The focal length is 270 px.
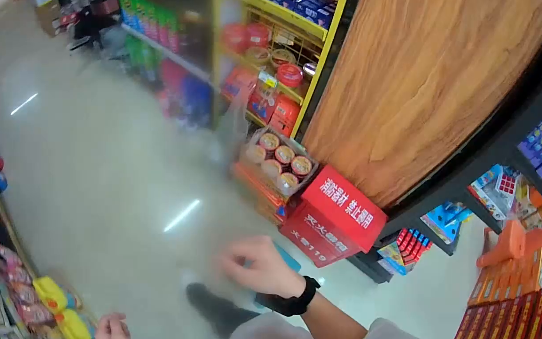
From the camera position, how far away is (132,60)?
1.72 m

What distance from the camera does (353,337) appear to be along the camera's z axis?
15.12 inches

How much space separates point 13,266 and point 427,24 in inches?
76.34

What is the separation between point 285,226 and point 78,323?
44.88 inches

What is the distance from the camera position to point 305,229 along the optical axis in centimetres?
128.6

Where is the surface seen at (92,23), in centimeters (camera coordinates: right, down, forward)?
(-146.0, -124.1, 168.9)

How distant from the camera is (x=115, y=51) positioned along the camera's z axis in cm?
173.3

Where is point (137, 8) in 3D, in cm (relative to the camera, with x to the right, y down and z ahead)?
(-77.3, -98.1, 129.4)

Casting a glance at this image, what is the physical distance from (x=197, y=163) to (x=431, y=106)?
1340 mm

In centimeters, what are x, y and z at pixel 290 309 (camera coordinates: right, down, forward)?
(3.7, 20.7, 36.6)

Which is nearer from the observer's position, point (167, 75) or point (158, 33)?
point (158, 33)

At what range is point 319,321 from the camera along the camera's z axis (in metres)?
0.40

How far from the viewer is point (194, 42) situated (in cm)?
122.8

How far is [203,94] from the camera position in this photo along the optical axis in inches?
56.87

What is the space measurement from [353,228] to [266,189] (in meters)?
0.44

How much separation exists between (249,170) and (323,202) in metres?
0.40

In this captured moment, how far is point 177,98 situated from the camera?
163.0cm

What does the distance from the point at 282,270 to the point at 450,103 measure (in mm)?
665

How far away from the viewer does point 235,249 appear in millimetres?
357
